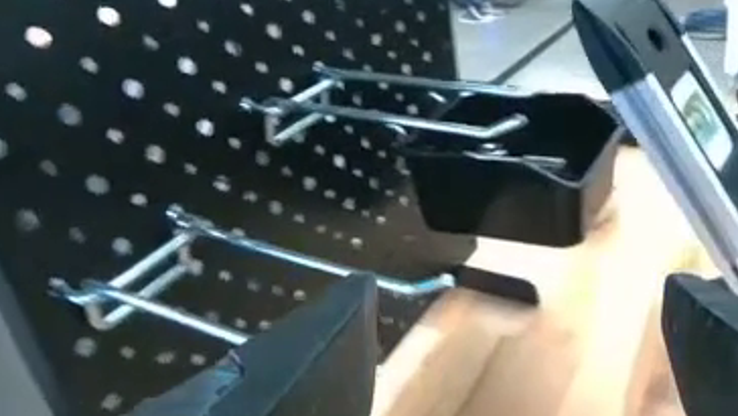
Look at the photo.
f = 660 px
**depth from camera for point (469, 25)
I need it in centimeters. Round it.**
417 centimeters.

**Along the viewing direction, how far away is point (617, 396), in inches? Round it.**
15 inches.

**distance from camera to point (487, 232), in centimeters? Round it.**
36 centimeters.

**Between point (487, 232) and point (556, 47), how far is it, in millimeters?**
3555 millimeters.

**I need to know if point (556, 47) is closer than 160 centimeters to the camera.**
No.

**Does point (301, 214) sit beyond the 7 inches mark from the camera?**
Yes.

